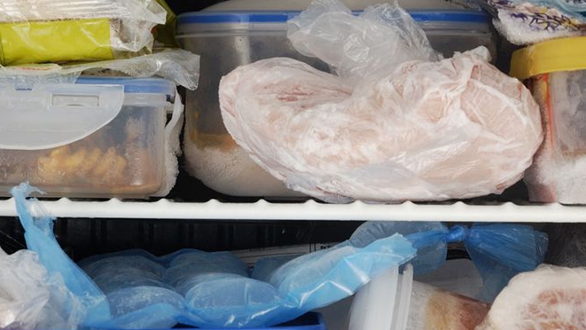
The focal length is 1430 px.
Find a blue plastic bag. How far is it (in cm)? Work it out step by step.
Position in the image: (268, 282)
Opposite edges: (64, 282), (544, 253)
Apparent size = √((544 - 64)² + (282 - 253)²) = 481 px
Real size ≈ 24.8 cm
Depth = focal length × real size / apparent size = 1430 × 24.8 / 481 = 73.7 cm
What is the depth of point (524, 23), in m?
0.735
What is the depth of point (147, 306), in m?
0.726
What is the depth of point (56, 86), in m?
0.735
